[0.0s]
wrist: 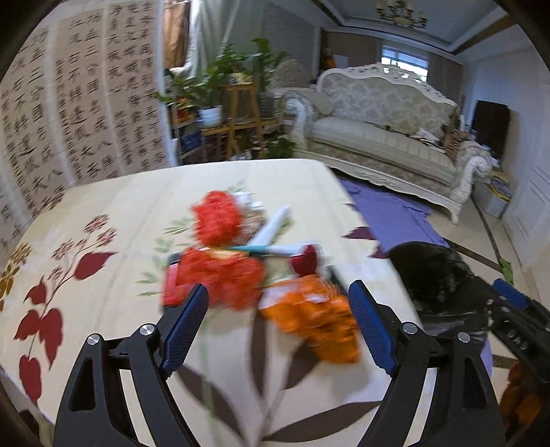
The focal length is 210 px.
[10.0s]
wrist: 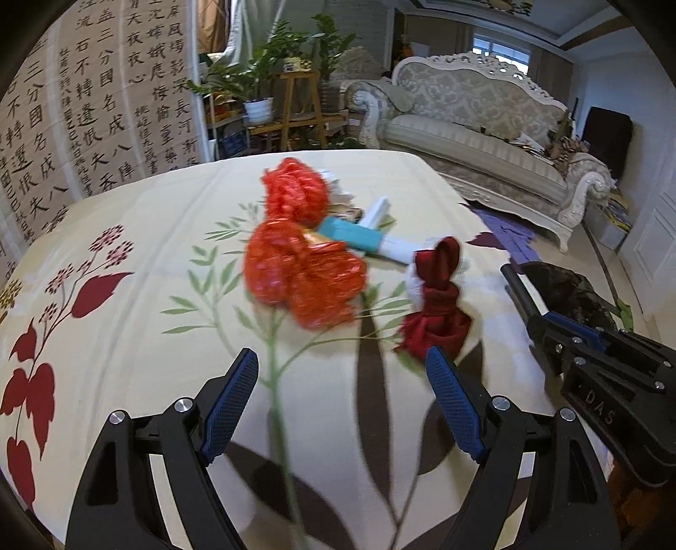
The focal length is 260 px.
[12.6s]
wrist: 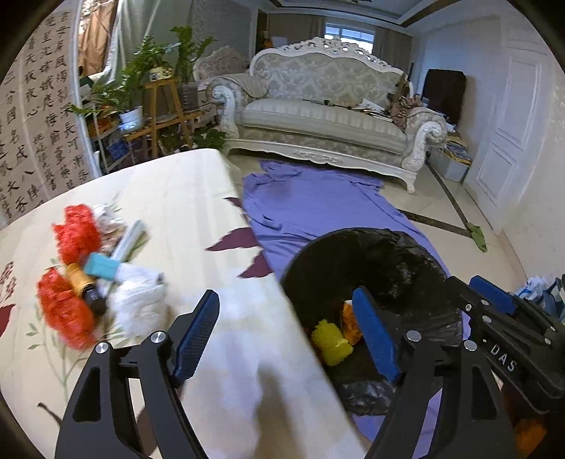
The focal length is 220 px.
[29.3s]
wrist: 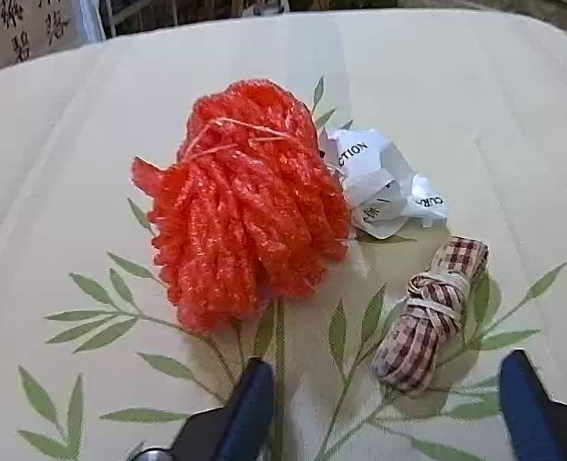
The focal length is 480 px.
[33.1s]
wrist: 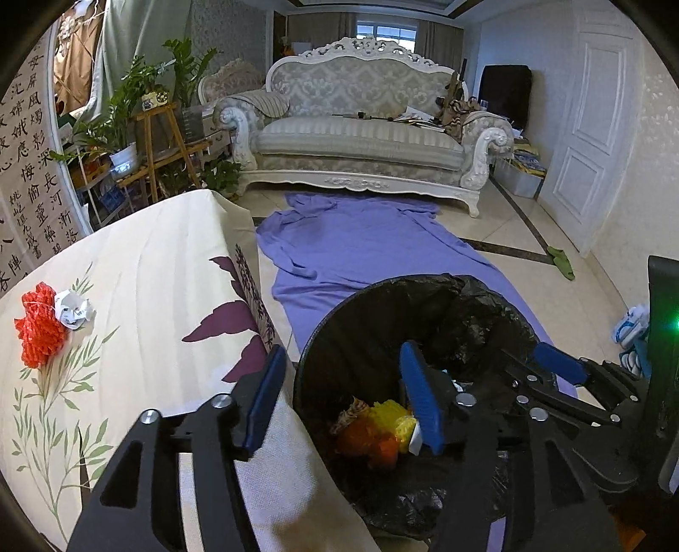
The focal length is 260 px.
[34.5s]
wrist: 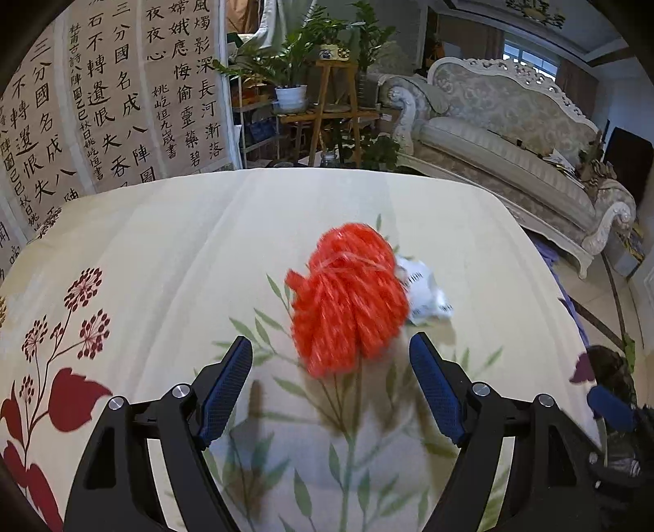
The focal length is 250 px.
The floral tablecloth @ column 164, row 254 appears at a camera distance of 7.1 inches.
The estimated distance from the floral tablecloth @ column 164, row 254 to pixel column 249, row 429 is 6.2 inches.
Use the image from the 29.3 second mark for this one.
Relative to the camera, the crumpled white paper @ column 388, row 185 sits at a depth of 5.8 inches.
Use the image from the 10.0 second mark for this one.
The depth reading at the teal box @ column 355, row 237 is 7.7 inches.
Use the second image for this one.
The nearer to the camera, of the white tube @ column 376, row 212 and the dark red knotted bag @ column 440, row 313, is the dark red knotted bag.
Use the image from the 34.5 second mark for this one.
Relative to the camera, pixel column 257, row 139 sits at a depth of 49.2 inches.
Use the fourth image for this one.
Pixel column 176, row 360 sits 5.5 inches from the camera.
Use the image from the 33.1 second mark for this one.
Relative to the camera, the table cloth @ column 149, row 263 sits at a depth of 7.8 inches.
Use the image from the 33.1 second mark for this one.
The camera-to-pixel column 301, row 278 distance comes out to 42.5 inches.
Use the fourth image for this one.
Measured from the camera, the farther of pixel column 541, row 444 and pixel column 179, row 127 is pixel column 179, row 127.
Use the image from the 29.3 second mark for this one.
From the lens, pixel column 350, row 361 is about 5.2 inches away.
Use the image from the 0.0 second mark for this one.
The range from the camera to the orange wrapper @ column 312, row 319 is 5.1 inches.
